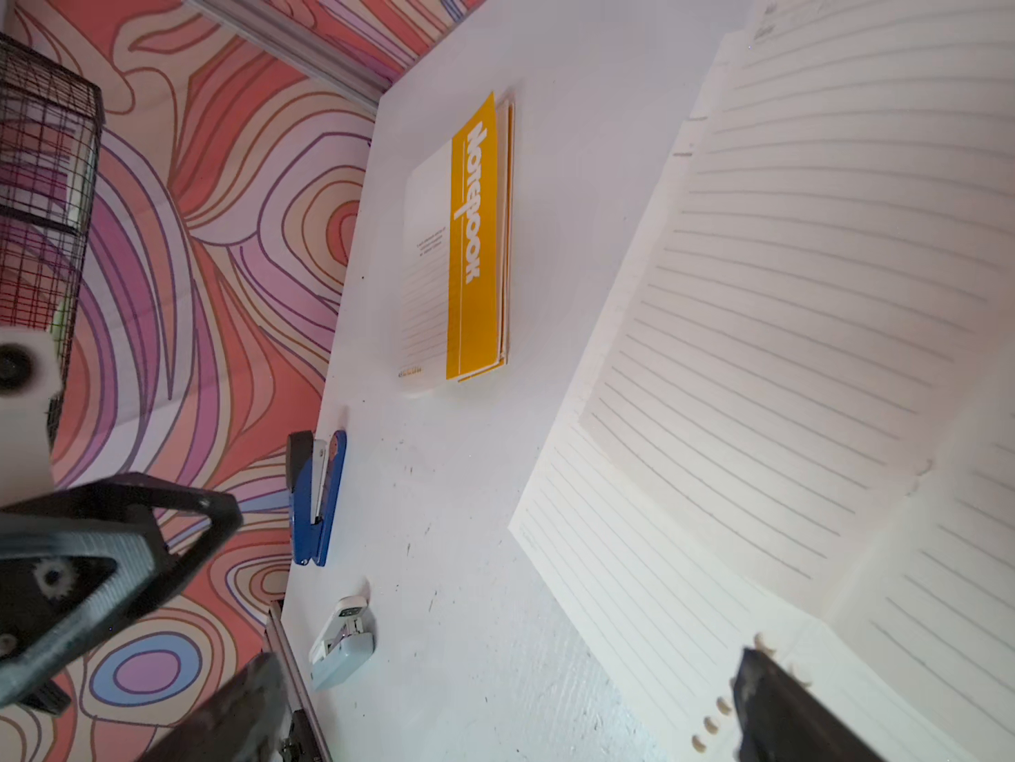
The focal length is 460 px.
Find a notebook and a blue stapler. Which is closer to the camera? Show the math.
Notebook: pixel (458, 188), depth ≈ 38.8 cm
Blue stapler: pixel (315, 459), depth ≈ 53.9 cm
Comparison: 38.8 < 53.9
Closer to the camera: notebook
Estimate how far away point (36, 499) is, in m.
0.208
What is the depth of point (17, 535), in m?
0.177
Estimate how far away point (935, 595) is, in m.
0.136
